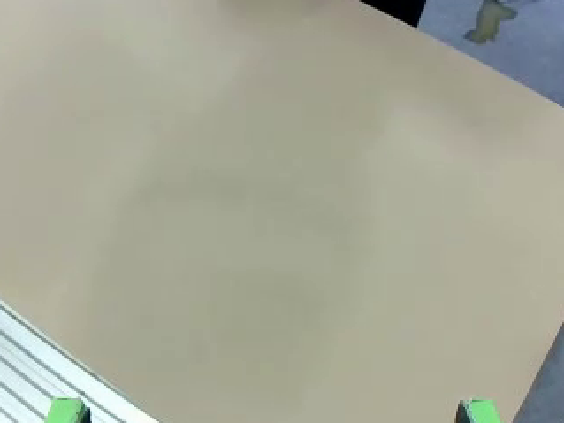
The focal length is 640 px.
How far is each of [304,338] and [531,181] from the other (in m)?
0.341

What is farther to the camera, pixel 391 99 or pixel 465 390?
pixel 391 99

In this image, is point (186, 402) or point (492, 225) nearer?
point (186, 402)

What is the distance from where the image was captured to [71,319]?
0.717 m

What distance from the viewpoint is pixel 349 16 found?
33.55 inches

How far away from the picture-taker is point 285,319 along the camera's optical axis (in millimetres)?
710

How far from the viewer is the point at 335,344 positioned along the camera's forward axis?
697 mm

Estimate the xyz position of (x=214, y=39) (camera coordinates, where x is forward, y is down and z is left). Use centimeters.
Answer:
(84.5, -23.2, 9.0)

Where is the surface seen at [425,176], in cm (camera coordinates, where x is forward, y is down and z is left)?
(76.5, -4.3, -17.3)

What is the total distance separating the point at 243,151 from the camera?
785mm

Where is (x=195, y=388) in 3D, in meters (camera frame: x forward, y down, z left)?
(0.685, 0.194, 0.095)

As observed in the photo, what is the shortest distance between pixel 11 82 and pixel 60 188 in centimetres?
19.5

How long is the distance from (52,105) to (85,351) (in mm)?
337

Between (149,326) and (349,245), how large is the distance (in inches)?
9.74

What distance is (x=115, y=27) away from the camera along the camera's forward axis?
0.862 meters

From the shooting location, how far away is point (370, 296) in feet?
2.345

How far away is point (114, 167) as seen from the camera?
30.86 inches

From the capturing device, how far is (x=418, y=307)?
70.9cm

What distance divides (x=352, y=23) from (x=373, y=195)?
25.4cm

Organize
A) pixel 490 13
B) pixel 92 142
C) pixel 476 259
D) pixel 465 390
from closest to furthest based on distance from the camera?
pixel 465 390 < pixel 476 259 < pixel 92 142 < pixel 490 13

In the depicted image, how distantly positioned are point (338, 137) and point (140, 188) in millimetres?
251

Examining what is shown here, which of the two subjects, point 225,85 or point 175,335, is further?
point 225,85

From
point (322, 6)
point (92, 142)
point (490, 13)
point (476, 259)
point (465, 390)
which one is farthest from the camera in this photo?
point (490, 13)
